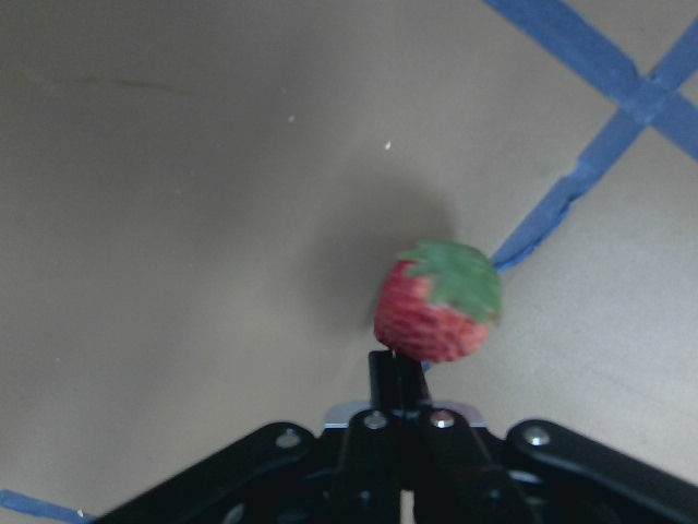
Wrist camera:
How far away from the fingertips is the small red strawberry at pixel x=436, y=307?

Roughly 3.7 cm.

